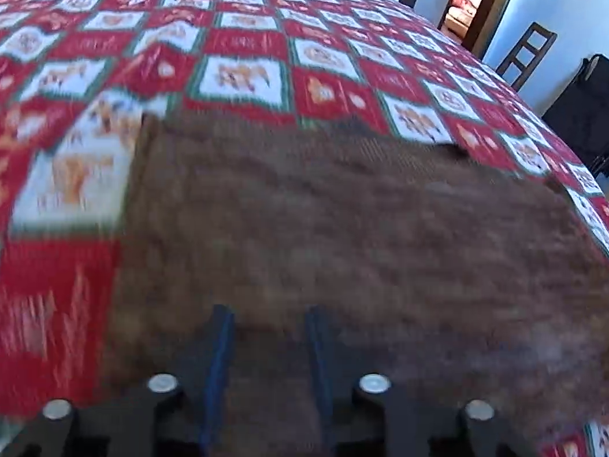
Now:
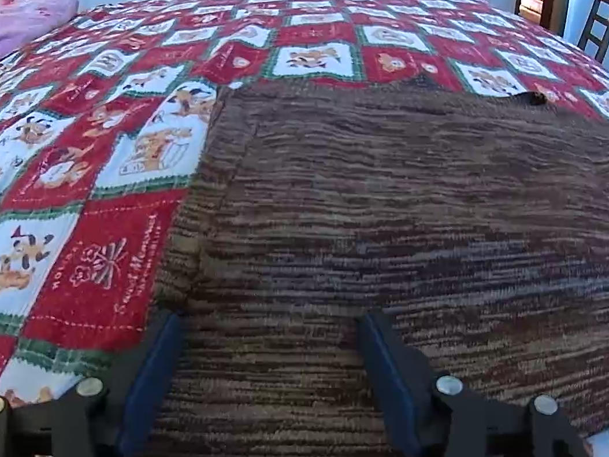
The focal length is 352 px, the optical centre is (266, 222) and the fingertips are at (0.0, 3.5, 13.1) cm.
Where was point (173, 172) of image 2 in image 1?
[96, 216]
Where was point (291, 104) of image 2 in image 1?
[223, 150]
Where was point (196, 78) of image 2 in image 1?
[119, 87]
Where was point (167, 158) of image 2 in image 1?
[89, 195]
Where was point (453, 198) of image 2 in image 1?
[377, 278]
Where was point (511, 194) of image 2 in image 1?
[429, 273]
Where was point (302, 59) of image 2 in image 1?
[231, 76]
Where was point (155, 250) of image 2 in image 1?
[89, 318]
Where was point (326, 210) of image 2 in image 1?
[258, 291]
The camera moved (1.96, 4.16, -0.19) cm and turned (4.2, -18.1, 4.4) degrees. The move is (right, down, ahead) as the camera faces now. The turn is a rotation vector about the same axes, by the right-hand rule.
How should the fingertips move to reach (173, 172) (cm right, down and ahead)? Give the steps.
Same point in image 1: (96, 216)
Lens distortion: large, but it mostly cancels out here
Corrected for the turn = (96, 216) rotated by (-4.2, 18.1, -4.4) degrees = (219, 249)
Parallax in y = 249 - 172 = 77 px
Pixels from centre = 249 - 222 = 27 px
Depth = (focal length * move down - pixels from centre * move ahead) / parallax = (352 * 4.16 - 27 * (-0.19)) / 77 = (1464.32 - (-5.13)) / 77 = 1469.45 / 77 = 19.1 cm
Right of the camera: about -5.2 cm
Down from the camera: about -2.8 cm
From the fingertips = (right, down, depth) - fingertips = (-5.2, -2.8, 19.1) - (0.0, 3.5, 13.1) = (-5.2, -6.3, 6.0) cm
Is that point where the fingertips would close? no
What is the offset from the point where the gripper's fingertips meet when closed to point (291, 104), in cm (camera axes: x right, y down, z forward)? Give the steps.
Same point in image 1: (223, 150)
Lens distortion: small
Corrected for the turn = (223, 150) rotated by (-4.2, 18.1, -4.4) degrees = (331, 175)
Parallax in y = 175 - 104 = 71 px
Pixels from centre = 175 - 222 = -47 px
Depth = (focal length * move down - pixels from centre * move ahead) / parallax = (352 * 4.16 - (-47) * (-0.19)) / 71 = (1464.32 - 8.93) / 71 = 1455.39 / 71 = 20.5 cm
Right of the camera: about 1.5 cm
Down from the camera: about -7.1 cm
From the fingertips = (right, down, depth) - fingertips = (1.5, -7.1, 20.5) - (0.0, 3.5, 13.1) = (1.5, -10.6, 7.4) cm
Is that point where the fingertips would close? no
